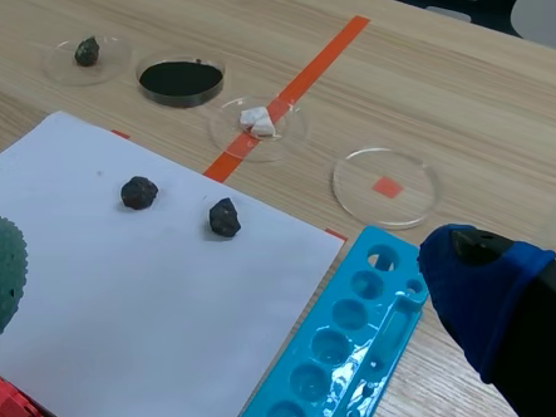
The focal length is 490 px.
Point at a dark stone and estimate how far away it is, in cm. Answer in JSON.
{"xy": [225, 224], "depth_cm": 37.3}
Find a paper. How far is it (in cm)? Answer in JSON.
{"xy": [152, 322], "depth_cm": 33.6}
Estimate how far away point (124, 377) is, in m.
0.312
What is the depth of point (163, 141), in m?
0.447
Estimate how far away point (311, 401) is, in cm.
23.6
